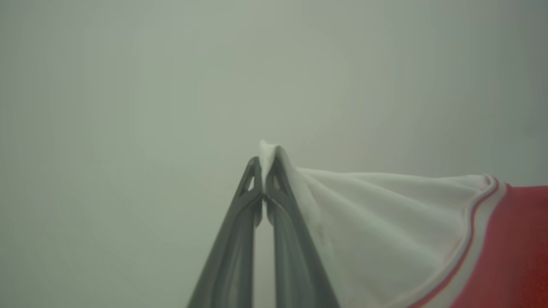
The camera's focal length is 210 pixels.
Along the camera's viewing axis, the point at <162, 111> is thirty-seven centimetres out.
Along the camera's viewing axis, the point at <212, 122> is thirty-seven centimetres out.
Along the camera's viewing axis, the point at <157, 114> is thirty-seven centimetres out.
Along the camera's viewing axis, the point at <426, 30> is forty centimetres out.
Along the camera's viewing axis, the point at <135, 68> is thirty-six centimetres out.
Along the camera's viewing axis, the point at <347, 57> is forty centimetres out.
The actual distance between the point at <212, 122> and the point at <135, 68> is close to seventeen centimetres.
